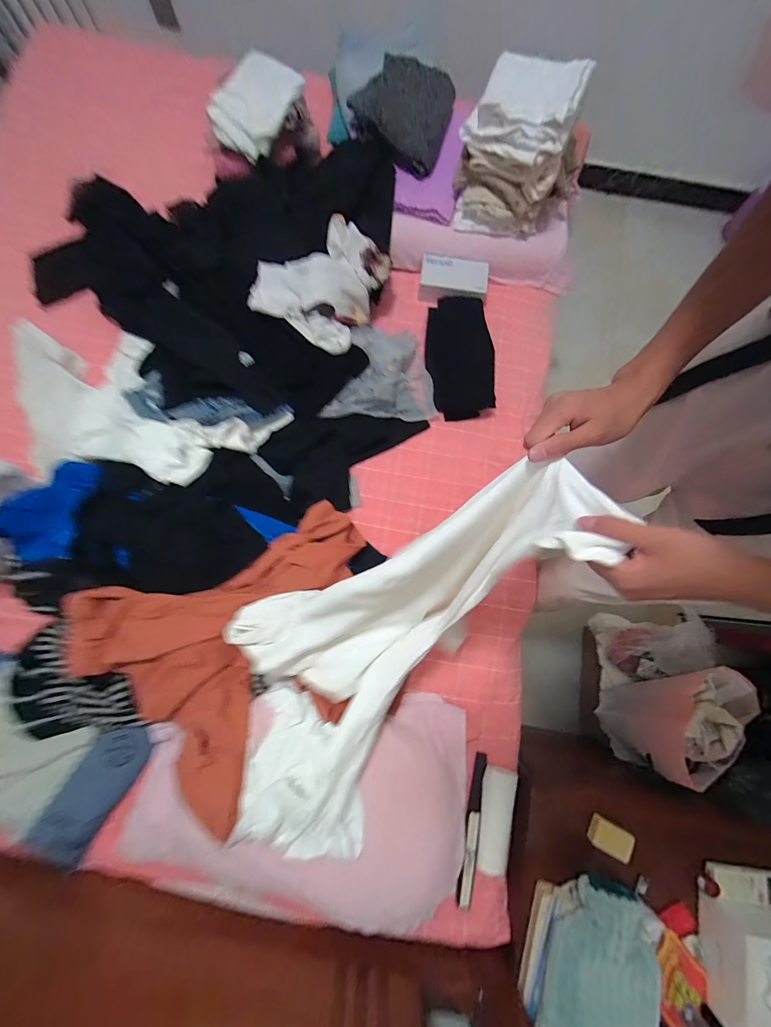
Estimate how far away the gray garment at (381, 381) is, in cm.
91.4
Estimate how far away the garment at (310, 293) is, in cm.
85.6
